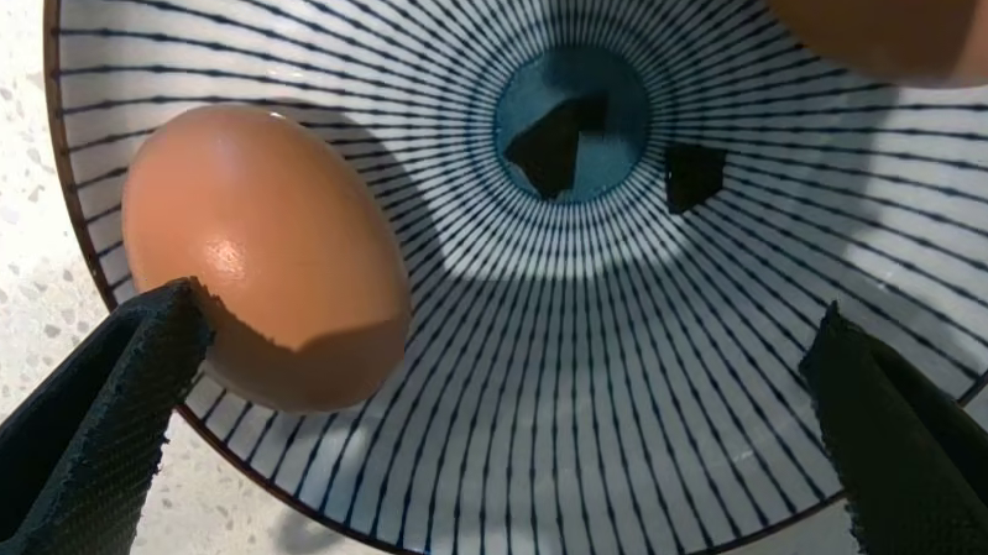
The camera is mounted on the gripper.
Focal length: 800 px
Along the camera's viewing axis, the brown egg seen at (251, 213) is 0.125 m out.
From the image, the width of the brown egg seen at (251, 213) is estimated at 0.034 m.
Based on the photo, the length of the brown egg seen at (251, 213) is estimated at 0.057 m.
